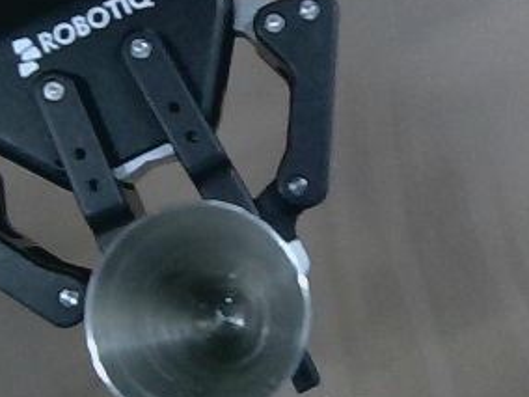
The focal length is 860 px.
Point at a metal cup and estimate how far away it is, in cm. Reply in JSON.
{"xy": [200, 293], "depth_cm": 20.9}
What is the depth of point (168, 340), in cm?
20.1
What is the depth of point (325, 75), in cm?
21.6
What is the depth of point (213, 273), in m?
0.203
